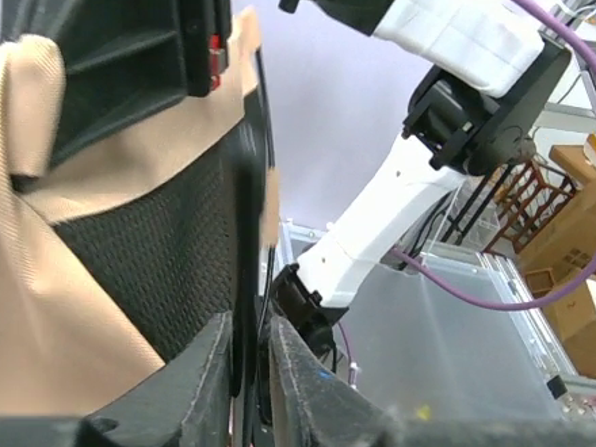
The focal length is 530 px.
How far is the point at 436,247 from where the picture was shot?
1046mm

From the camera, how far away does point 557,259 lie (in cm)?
228.8

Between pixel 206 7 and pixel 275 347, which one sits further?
pixel 206 7

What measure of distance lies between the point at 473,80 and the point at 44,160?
37.2 cm

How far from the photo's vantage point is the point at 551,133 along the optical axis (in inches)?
103.07

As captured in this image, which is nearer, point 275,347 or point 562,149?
point 275,347

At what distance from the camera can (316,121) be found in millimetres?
800

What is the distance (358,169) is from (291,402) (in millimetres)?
800

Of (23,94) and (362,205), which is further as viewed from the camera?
(362,205)

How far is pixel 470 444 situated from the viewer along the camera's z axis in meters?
0.033

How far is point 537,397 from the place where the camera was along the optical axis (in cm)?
82.9

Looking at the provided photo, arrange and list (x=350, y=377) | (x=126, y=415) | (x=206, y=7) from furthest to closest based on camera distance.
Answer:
(x=350, y=377)
(x=206, y=7)
(x=126, y=415)

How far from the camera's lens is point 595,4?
69.9 cm

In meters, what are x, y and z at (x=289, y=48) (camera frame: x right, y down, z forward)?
(-0.013, -0.229, 0.715)

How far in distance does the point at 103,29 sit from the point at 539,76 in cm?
37.5

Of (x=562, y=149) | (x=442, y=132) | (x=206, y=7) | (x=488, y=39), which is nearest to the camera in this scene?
(x=206, y=7)

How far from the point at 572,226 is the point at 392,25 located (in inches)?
84.06

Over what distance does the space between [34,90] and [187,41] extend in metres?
0.070

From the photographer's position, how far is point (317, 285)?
0.573 m

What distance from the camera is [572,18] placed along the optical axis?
71.8 centimetres

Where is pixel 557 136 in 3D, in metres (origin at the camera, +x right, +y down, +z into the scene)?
(1.213, -0.405, 2.617)

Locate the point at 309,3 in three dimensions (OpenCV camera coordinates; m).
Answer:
(0.013, -0.271, 0.679)

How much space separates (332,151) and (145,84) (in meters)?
0.657
